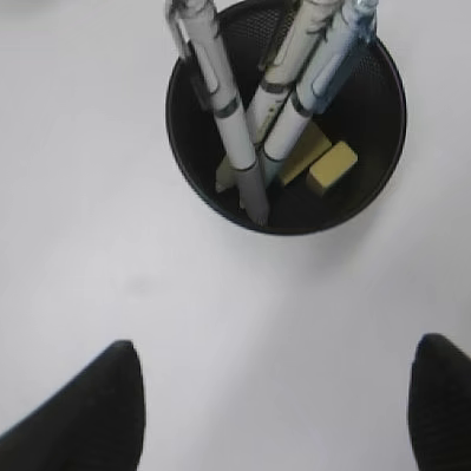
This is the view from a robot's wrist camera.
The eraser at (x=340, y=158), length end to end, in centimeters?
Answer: 2.7cm.
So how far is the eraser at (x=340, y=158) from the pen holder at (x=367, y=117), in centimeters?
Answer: 2.9cm.
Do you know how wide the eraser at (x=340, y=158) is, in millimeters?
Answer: 13mm.
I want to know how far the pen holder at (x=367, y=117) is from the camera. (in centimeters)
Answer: 23.4cm.
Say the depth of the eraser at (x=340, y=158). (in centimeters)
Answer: 25.9cm.
